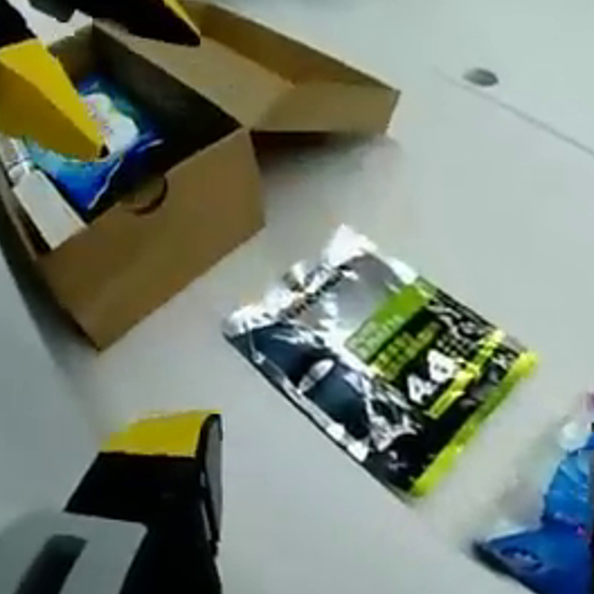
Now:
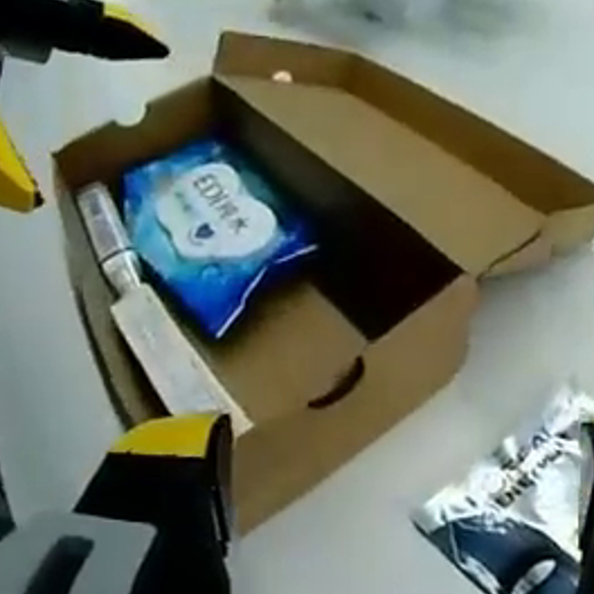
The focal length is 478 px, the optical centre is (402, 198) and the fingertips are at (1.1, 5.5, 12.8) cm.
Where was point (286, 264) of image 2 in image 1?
[139, 154]
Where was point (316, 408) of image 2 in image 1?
[137, 215]
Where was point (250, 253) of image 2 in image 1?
[115, 150]
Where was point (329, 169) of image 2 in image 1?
[170, 78]
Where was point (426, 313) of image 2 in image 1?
[213, 155]
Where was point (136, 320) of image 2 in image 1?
[31, 195]
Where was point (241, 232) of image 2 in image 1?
[110, 138]
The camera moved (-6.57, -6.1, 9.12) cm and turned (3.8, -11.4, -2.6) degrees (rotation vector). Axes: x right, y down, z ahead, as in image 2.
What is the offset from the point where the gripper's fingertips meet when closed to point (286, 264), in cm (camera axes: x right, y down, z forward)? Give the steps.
Same point in image 1: (139, 154)
Lens distortion: too large to triangulate
Depth ≈ 29.2 cm
Right of the camera ≈ -7.3 cm
Down from the camera ≈ 4.1 cm
From the fingertips = (right, down, depth) - fingertips = (-7.3, 4.1, 29.2) - (1.1, 5.5, 12.8) = (-8.4, -1.4, 16.4) cm
Would the fingertips close on that exact spot? no
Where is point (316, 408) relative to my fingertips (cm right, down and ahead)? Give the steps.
Same point in image 1: (137, 215)
Lens distortion: too large to triangulate
Depth ≈ 16.6 cm
Right of the camera ≈ -3.3 cm
Down from the camera ≈ 7.9 cm
From the fingertips = (right, down, depth) - fingertips = (-3.3, 7.9, 16.6) - (1.1, 5.5, 12.8) = (-4.4, 2.4, 3.8) cm
Would the fingertips close on that exact spot? no
